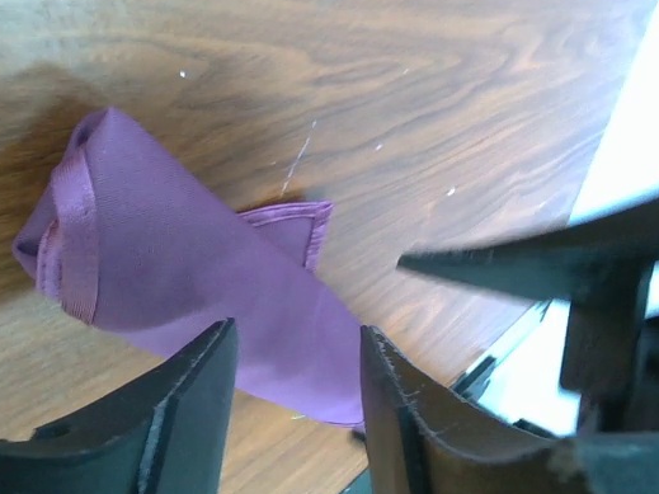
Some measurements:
<question>From the viewpoint of this shot, is the spot at (371, 118) under 40 cm away? (Y/N)</question>
<answer>Y.</answer>
<question>From the viewpoint of this shot, is the spot at (274, 427) under 60 cm away? (Y/N)</question>
<answer>Y.</answer>
<question>From the viewpoint of this shot, is the spot at (32, 57) under 7 cm away? (Y/N)</question>
<answer>N.</answer>
<question>From the viewpoint of this shot, is the spot at (318, 247) under 40 cm away? (Y/N)</question>
<answer>Y.</answer>
<question>From the viewpoint of this shot, is the spot at (15, 37) under 4.9 cm away? (Y/N)</question>
<answer>N.</answer>
